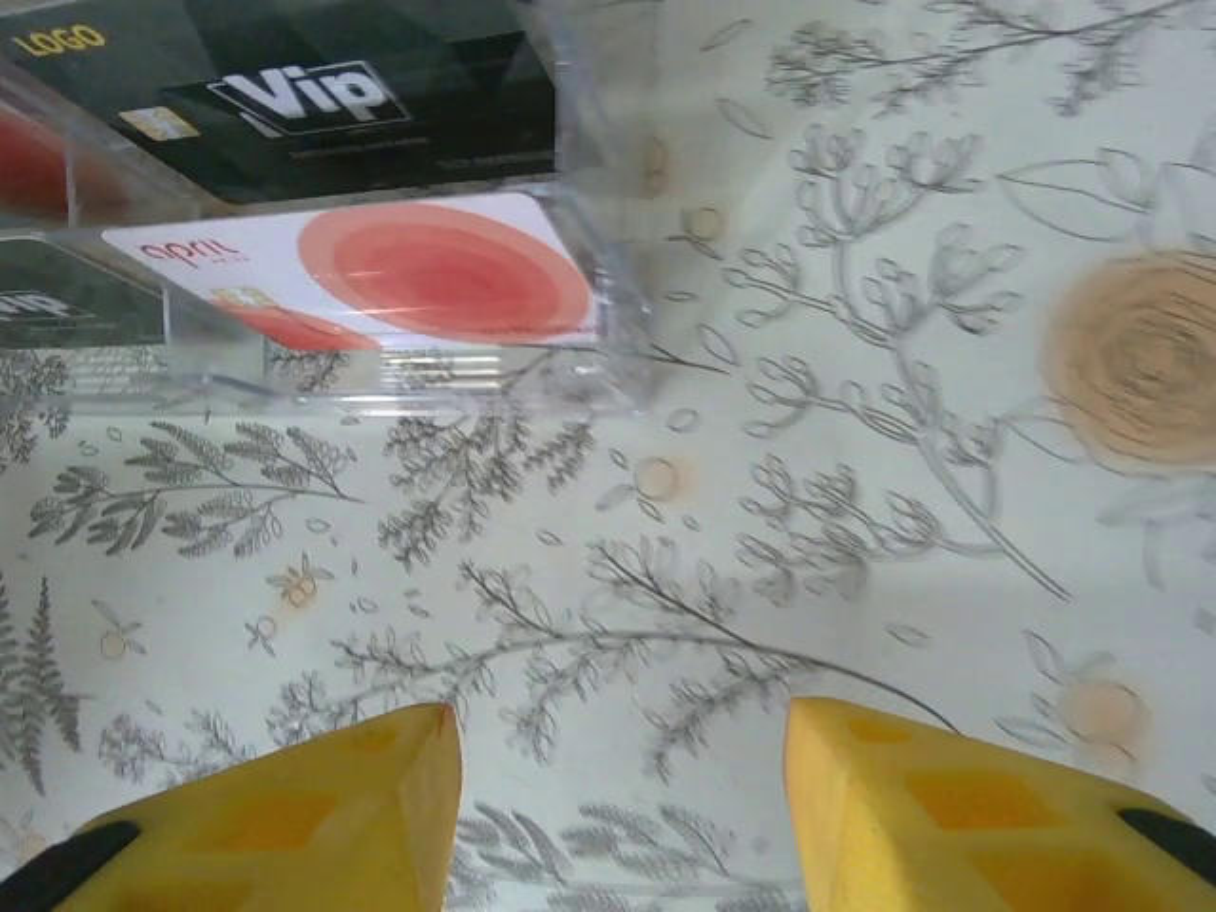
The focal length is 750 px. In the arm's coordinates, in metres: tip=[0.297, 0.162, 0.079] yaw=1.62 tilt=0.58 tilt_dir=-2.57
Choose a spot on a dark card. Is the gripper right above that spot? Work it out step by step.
Dark card: at (268, 99)
Where the gripper would land: (715, 640)
Error right in the image ≈ -0.061 m
Error up in the image ≈ 0.098 m
Image right, in the arm's axes = (cos(yaw), sin(yaw)) = (cos(1.62), sin(1.62)) = (-0.049, 0.999)
Image up, in the arm's axes = (-sin(yaw), cos(yaw)) = (-0.999, -0.049)
Move = error right × image right + error up × image up = -0.061 × (-0.049, 0.999) + 0.098 × (-0.999, -0.049) = (-0.095, -0.066) m
Goal = tip + move = (0.297, 0.162) + (-0.095, -0.066) = (0.202, 0.096) m
Length of the move = √((-0.095)² + (-0.066)²) = 0.116 m
Lined up (within 0.02 m)? 0.116 ≥ 0.02, so no
